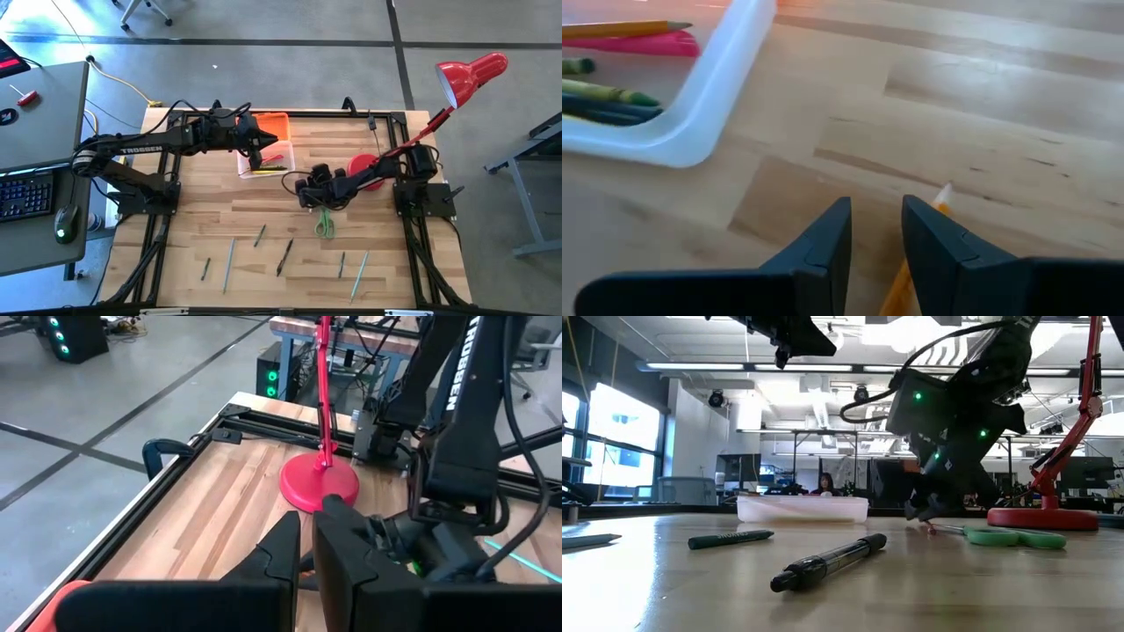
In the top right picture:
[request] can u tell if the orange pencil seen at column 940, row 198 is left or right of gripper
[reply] right
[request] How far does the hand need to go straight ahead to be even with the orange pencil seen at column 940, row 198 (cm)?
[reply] 1.0 centimeters from the fingertips.
